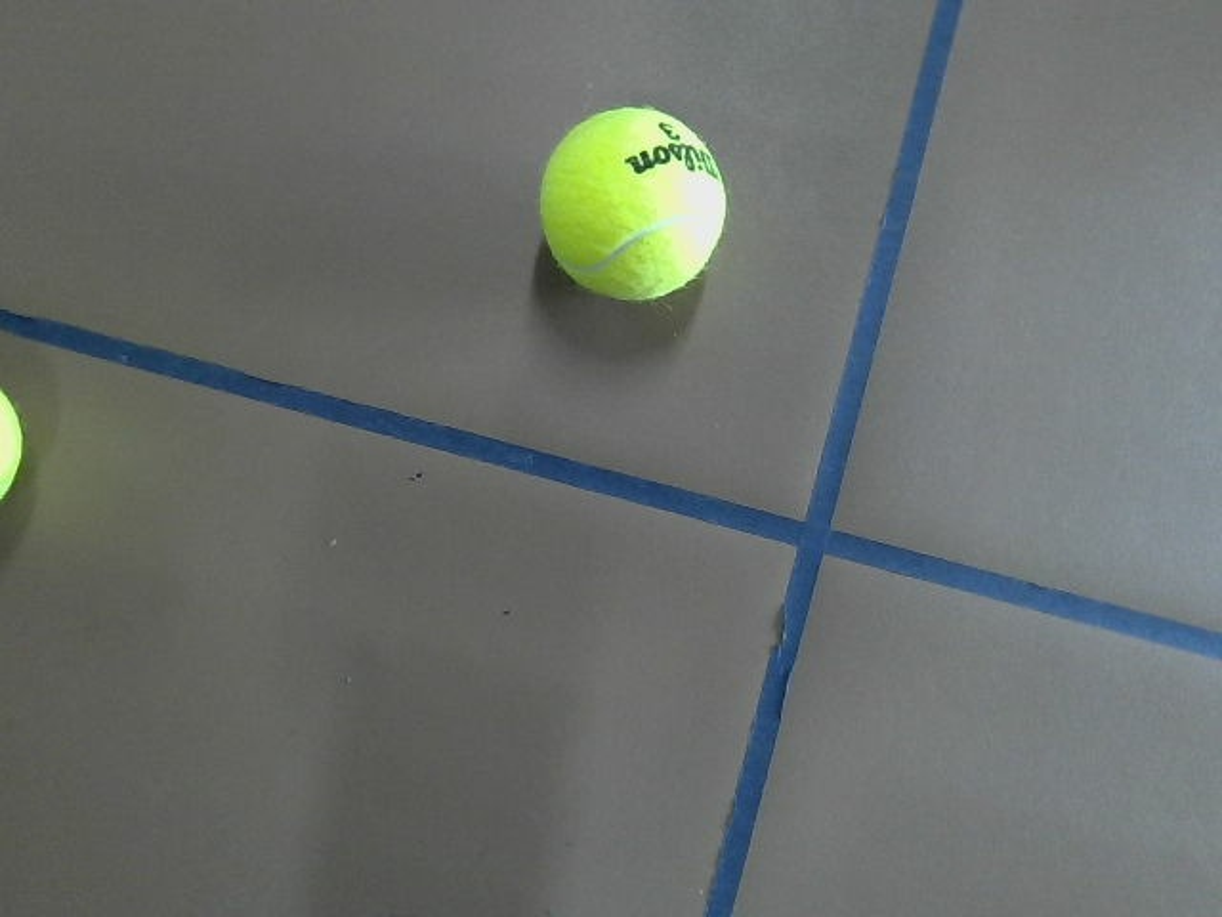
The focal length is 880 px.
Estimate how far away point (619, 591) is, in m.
0.350
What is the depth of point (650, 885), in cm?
34.1
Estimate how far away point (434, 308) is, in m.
0.361
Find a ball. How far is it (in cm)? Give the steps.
Pixel: (634, 191)
Edges: (632, 107), (632, 300)
Size in pixels = 300 - 107 = 193 px
Real size ≈ 6.6 cm
Distance = focal length * real size / size in pixels = 880 * 6.6 / 193 = 30.1 cm
